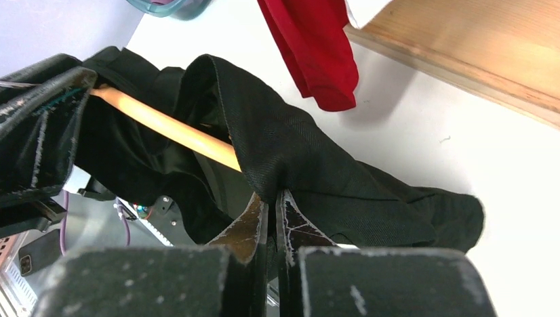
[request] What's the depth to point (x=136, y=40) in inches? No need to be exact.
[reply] 29
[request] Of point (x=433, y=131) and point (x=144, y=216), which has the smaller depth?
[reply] point (x=433, y=131)
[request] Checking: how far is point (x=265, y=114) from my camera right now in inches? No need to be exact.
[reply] 6
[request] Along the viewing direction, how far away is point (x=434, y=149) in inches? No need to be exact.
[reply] 18
